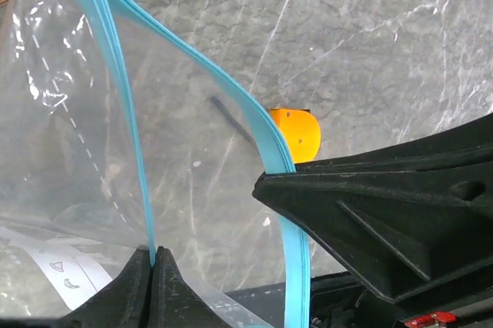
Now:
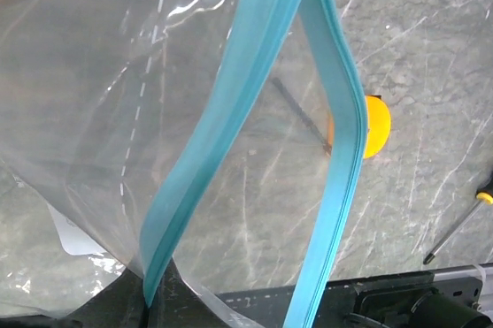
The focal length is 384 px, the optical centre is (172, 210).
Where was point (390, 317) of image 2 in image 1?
[337, 314]
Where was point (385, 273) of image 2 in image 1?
[329, 273]
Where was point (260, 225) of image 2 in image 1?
[209, 233]
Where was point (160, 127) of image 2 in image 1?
[107, 145]
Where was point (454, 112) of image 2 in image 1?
[377, 123]
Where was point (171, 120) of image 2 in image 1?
[117, 138]
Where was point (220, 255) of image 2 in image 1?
hidden
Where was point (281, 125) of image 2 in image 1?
[221, 138]
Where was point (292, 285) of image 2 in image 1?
[243, 289]
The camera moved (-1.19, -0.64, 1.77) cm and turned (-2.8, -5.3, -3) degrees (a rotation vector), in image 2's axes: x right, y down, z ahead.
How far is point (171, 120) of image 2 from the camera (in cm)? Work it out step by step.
Match in image 1: (117, 138)
Lens distortion: small
With the camera's turn undone = (117, 138) rotated by (2.8, 5.3, 3) degrees = (157, 117)
Disparity in x = 157 - 171 = -14 px
Pixels from centre = 157 - 172 = -15 px
Depth = (focal length · move right - pixels from centre · move ahead) / disparity = (384 · (-1.19) - (-15) · 1.77) / (-14) = (-456.96 - (-26.55)) / (-14) = -430.41 / (-14) = 30.7 cm
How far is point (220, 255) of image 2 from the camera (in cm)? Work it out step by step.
Match in image 1: hidden, so can't triangulate
Estimated depth ≈ 34.7 cm
